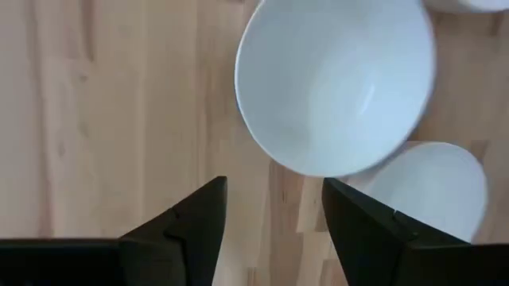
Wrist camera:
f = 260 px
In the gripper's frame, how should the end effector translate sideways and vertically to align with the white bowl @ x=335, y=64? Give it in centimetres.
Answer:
Right: 6.8 centimetres, up: 4.3 centimetres
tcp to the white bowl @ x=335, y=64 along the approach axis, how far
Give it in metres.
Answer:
0.173 metres
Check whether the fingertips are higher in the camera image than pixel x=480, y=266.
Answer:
Yes
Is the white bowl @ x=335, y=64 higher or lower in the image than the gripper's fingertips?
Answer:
Higher
